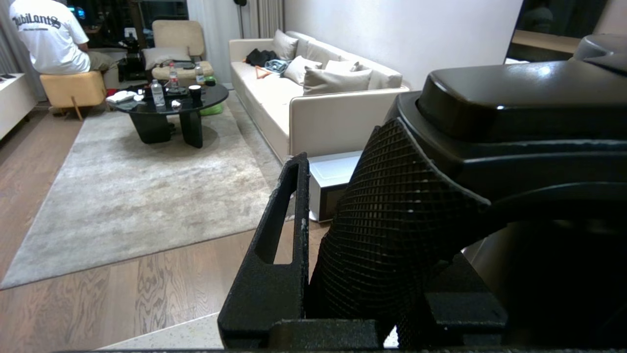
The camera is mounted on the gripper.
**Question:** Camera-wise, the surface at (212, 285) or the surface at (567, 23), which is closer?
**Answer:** surface at (212, 285)

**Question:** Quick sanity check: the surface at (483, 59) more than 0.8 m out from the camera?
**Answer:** Yes

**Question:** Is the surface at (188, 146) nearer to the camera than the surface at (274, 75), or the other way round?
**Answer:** surface at (188, 146)

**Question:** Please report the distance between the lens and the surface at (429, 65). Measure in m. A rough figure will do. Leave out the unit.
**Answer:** 1.9

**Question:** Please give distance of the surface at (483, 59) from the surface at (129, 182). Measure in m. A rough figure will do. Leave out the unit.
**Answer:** 2.4

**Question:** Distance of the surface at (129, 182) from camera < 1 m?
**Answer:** No

